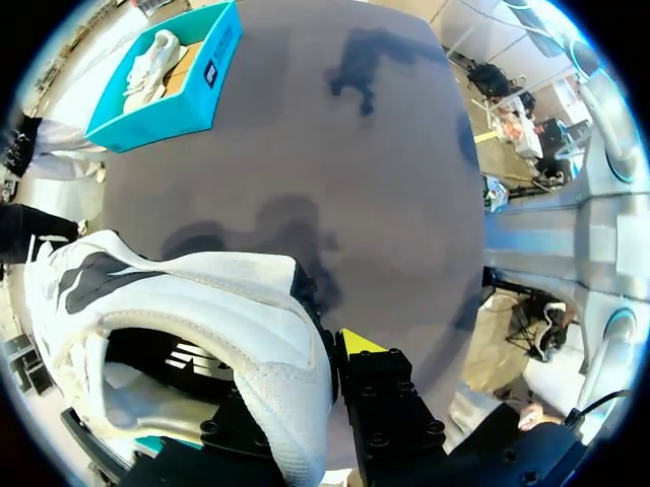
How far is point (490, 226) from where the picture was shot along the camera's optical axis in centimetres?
67.3

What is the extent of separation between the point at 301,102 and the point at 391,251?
1.168 feet

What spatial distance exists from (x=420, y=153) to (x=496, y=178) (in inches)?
35.01

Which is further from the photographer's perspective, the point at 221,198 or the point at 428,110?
the point at 428,110

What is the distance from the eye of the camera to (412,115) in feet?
1.307

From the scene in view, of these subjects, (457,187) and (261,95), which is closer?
(261,95)

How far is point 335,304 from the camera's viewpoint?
39.5cm

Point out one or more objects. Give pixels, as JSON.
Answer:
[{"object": "shoe", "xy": [204, 325]}]

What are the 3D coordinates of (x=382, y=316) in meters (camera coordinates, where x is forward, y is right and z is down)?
(0.407, 0.118, 0.136)

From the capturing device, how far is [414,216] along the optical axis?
407 mm

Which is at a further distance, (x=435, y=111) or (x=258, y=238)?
(x=435, y=111)

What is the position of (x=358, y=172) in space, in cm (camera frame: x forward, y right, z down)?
(38.9, 6.6, -14.4)

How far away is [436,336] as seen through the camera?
428mm

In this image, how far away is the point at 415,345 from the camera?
1.383 ft

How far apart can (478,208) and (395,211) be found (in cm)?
25.0

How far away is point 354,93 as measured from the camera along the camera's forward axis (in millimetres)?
381

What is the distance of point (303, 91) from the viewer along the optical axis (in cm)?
36.8

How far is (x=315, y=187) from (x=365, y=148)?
0.428ft
